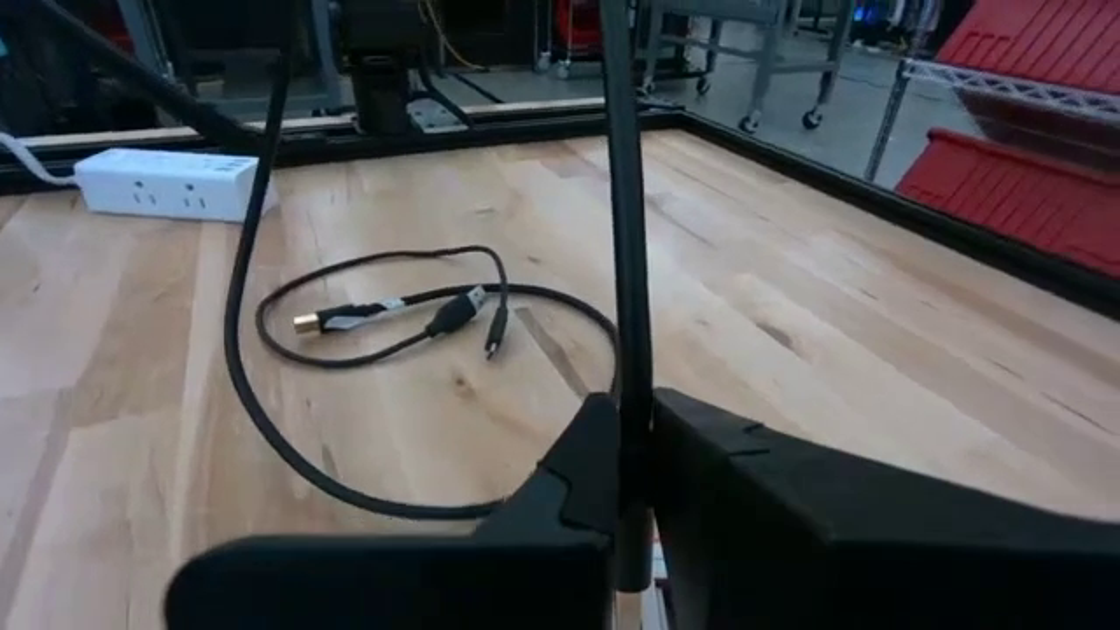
The answer for where the white power strip is vertically in the image relative to the black USB plug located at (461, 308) is up.
Relative to the black USB plug, the white power strip is on the left in the image.
